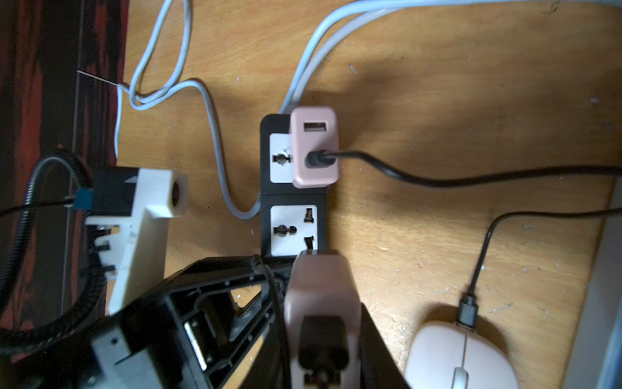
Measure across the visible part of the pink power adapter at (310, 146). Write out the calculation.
Actual size: about 2.6 cm
Endpoints: (290, 148), (338, 145)
Size in pixels = sqrt((338 - 290)^2 + (148 - 145)^2) = 48 px
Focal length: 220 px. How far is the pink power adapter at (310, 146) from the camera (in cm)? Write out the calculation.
Depth = focal length * actual size / size in pixels = 220 * 2.6 / 48 = 11.9 cm
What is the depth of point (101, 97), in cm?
43.6
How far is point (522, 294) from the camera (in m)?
0.126
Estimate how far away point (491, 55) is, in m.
0.135
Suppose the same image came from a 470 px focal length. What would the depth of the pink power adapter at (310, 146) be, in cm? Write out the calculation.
Depth = focal length * actual size / size in pixels = 470 * 2.6 / 48 = 25.5 cm
